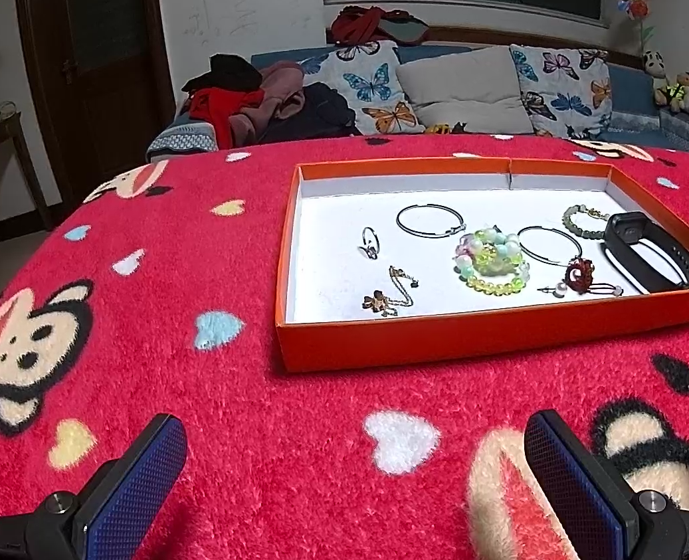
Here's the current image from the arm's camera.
**Has the point at 491,434 got more than 90 millimetres of space between it and the camera?**
yes

**how far away is the point at 561,313 from the camera in this shot
Give it in mm.**
around 171 millimetres

**Quick one: depth of the point at 124,398? Give it in mm.**
around 180 millimetres

